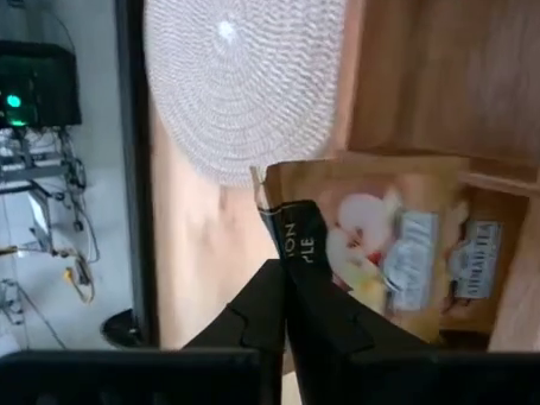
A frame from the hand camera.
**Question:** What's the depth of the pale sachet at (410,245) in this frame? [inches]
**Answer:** 4.9 inches.

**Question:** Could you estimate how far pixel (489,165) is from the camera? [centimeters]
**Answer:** 13.9 centimeters.

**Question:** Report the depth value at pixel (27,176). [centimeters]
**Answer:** 235.6 centimeters.

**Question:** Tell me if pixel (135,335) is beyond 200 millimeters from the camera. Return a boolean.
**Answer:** True

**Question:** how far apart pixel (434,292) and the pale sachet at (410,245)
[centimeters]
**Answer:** 2.1 centimeters.

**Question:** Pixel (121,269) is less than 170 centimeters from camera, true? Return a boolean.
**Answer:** False

